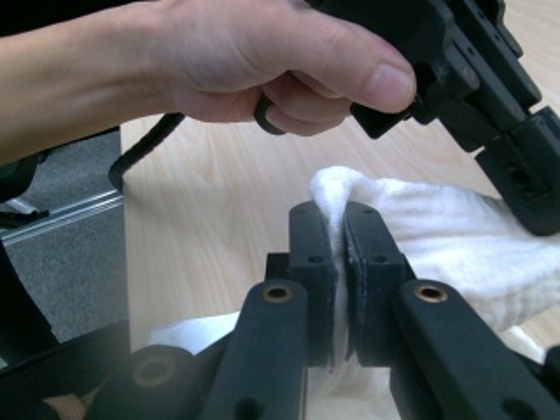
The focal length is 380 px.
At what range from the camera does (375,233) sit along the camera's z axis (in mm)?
87

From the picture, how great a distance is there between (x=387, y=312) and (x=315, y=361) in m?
0.018

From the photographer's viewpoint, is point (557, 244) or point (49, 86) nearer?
point (557, 244)

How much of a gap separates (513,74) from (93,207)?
1.388m

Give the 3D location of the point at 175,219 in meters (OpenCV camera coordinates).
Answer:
(-0.077, 0.007, 0.286)

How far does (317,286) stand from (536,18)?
0.499 m

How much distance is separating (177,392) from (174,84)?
156 mm

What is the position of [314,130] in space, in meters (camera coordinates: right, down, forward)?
(0.018, -0.040, 0.192)

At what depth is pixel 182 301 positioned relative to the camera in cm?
23.7

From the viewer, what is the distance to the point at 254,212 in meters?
0.279

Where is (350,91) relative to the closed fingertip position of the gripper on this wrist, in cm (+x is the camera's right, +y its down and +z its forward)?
(1.1, -4.9, 1.8)

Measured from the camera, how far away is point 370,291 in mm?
76

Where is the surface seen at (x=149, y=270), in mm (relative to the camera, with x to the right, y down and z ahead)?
(-87, 40, 258)

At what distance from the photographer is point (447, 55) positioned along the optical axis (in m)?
0.115

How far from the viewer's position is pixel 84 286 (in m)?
1.106

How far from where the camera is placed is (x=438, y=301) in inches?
2.59

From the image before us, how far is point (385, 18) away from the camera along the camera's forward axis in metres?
0.125

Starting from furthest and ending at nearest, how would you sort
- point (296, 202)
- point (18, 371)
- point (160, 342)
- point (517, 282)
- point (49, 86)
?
1. point (18, 371)
2. point (296, 202)
3. point (160, 342)
4. point (49, 86)
5. point (517, 282)

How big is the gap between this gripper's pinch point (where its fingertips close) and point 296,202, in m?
0.168

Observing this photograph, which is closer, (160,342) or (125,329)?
(160,342)

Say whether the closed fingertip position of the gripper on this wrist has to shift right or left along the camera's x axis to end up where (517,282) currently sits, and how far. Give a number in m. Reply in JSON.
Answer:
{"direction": "right", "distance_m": 0.055}

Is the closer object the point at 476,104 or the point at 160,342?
the point at 476,104

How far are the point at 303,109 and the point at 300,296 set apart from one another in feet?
0.405

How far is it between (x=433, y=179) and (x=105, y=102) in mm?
218

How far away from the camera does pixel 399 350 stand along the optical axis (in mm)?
71

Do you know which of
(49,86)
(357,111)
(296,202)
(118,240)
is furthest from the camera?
(118,240)

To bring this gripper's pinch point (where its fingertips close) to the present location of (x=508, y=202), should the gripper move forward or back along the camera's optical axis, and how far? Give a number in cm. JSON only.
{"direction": "forward", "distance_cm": 1.8}
